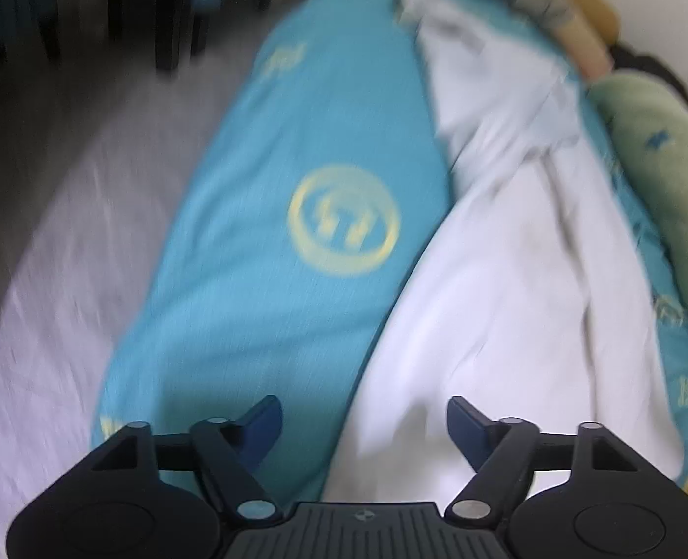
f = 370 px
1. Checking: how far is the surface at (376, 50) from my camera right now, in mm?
346 mm.
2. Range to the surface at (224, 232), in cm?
About 22 cm from the camera.
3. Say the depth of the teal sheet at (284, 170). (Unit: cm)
The depth is 25 cm.
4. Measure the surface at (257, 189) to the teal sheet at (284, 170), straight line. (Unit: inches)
Estimated: 1 in.
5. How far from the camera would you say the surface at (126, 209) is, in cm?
Looks like 63 cm.
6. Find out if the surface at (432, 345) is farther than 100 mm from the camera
Yes.
